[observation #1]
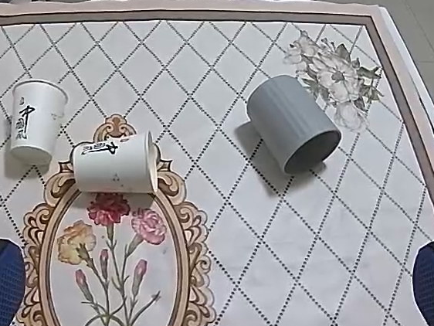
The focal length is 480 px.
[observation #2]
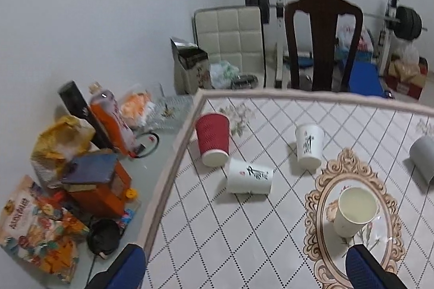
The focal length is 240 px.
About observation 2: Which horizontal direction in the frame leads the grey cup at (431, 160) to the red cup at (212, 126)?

left

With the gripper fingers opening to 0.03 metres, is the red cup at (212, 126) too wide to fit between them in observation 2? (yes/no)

yes

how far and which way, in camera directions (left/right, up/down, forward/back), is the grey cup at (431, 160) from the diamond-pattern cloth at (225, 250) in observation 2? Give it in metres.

right: 0.457 metres, then up: 0.171 metres, then back: 0.004 metres

